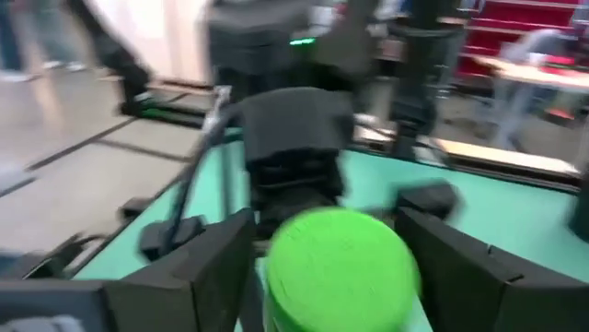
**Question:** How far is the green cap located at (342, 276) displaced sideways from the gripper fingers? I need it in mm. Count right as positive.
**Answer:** 2

